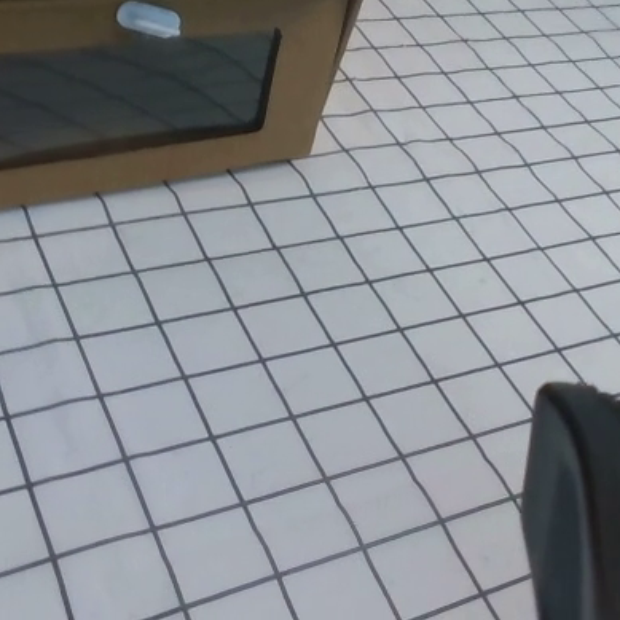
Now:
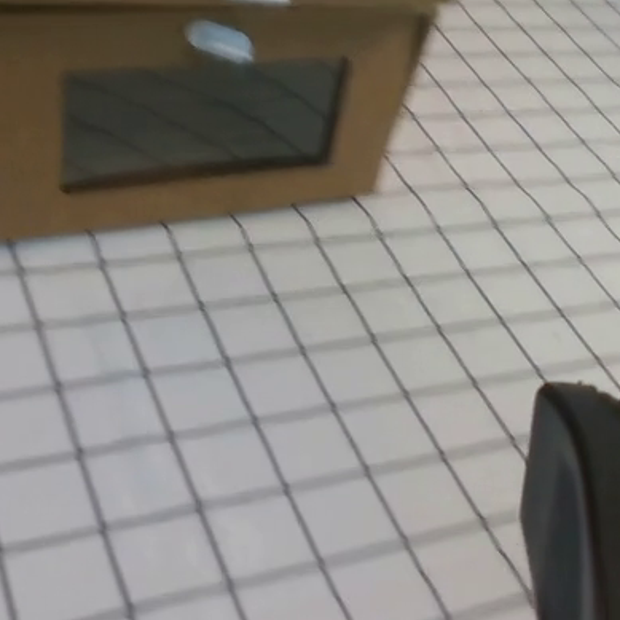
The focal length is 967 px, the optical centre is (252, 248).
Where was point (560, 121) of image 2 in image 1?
[495, 79]
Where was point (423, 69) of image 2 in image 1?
[359, 33]
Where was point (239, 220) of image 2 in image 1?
[174, 188]
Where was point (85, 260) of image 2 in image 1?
[17, 233]
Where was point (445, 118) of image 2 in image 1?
[381, 82]
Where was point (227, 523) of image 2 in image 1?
[152, 471]
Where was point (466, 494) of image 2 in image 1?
[394, 438]
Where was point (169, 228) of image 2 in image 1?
[103, 199]
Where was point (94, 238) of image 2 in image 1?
[27, 211]
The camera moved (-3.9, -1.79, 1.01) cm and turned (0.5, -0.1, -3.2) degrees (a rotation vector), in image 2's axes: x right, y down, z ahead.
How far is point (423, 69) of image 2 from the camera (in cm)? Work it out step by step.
In image 1: (359, 33)
Lens distortion: small
Without the rotation = (359, 33) rotated by (-0.5, 0.1, 3.2) degrees = (372, 48)
Disparity in x = 372 − 423 = -51 px
Pixels from centre = 372 − 252 = 120 px
Depth = (focal length × move right − pixels from centre × move ahead) / disparity = (967 × (-3.9) − 120 × 1.01) / (-51) = (-3771.3 − 121.2) / (-51) = -3892.5 / (-51) = 76.3 cm
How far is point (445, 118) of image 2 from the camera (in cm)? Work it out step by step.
In image 1: (381, 82)
Lens distortion: small
Without the rotation = (381, 82) rotated by (-0.5, 0.1, 3.2) degrees = (391, 98)
Disparity in x = 391 − 445 = -54 px
Pixels from centre = 391 − 252 = 139 px
Depth = (focal length × move right − pixels from centre × move ahead) / disparity = (967 × (-3.9) − 139 × 1.01) / (-54) = (-3771.3 − 140.39) / (-54) = -3911.69 / (-54) = 72.4 cm
